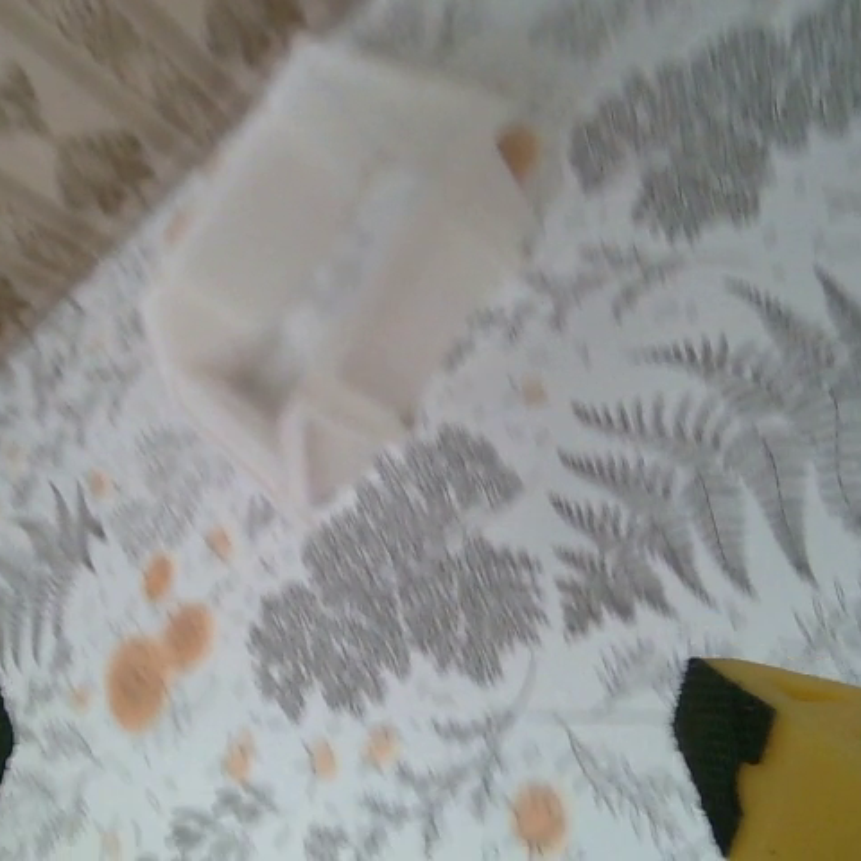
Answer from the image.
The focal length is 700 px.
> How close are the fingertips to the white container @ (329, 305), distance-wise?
Approximately 28.9 centimetres.
